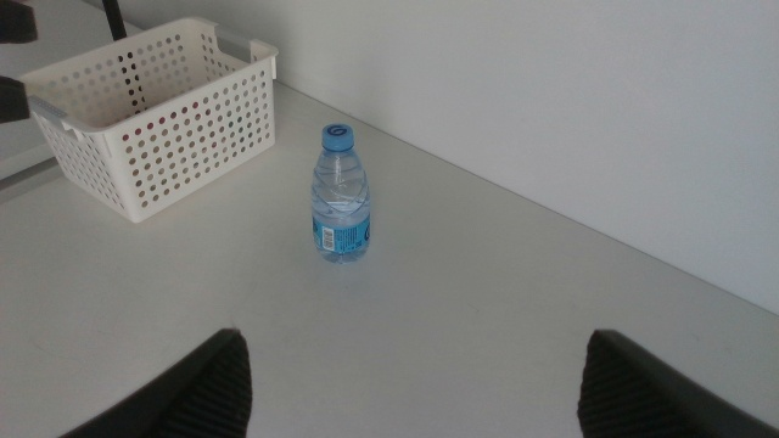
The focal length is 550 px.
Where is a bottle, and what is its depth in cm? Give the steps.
Location: (338, 186)
Endpoints: (312, 194), (369, 194)
Apparent size = 369 - 312 = 57 px
Actual size ≈ 6.1 cm
Depth = focal length * actual size / apparent size = 550 * 6.1 / 57 = 58.9 cm
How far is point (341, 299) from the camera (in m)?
0.60
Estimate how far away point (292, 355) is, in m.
0.54
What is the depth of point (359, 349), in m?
0.55
